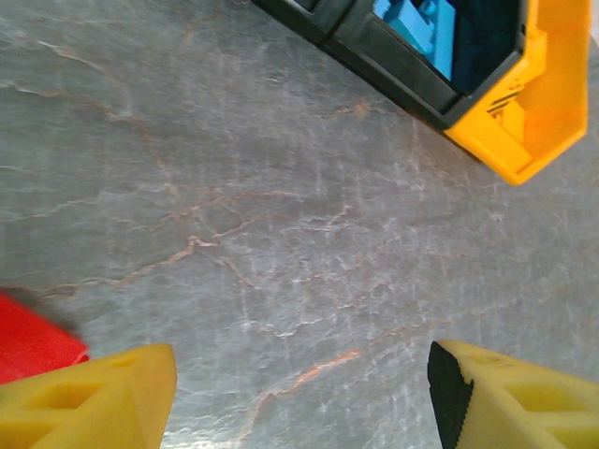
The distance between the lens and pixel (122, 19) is 167 mm.
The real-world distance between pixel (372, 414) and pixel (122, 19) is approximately 273 mm.
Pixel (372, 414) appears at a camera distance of 250 mm.
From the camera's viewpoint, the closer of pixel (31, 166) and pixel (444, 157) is pixel (31, 166).
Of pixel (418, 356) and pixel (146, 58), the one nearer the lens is pixel (146, 58).
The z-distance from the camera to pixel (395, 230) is 274 mm.
